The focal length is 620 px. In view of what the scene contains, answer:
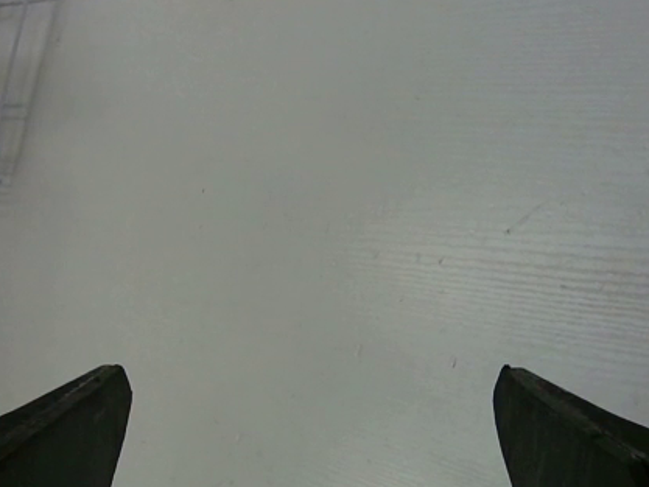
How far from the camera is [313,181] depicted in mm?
360

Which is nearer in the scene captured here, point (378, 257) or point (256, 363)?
point (378, 257)

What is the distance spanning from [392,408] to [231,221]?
0.16 metres

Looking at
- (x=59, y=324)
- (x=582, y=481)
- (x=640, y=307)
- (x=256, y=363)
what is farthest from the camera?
(x=59, y=324)

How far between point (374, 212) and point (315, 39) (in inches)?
4.74

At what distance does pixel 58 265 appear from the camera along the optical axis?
475 millimetres

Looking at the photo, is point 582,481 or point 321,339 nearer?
point 582,481

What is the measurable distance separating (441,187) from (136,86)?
0.868 ft

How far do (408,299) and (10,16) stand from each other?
50.0 cm

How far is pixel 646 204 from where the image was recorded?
0.27m

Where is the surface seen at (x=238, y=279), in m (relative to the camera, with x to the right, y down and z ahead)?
(-0.053, 0.022, 0.375)

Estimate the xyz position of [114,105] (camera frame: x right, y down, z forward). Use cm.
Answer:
(-16.2, -10.6, 47.5)

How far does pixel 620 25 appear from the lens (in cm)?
28.8

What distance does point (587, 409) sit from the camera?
0.353ft

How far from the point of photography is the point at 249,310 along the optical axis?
36.6cm

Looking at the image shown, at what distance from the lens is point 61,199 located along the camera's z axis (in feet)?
1.60

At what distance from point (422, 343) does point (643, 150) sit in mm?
131

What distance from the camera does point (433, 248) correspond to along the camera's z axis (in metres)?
0.31

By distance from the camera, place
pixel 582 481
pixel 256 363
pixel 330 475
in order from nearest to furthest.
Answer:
pixel 582 481, pixel 330 475, pixel 256 363

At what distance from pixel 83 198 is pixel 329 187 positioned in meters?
0.23

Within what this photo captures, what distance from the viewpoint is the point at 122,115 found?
46.7 cm

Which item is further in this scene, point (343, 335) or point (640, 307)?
point (343, 335)

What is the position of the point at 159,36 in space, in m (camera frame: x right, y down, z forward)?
(-0.122, -0.152, 0.461)
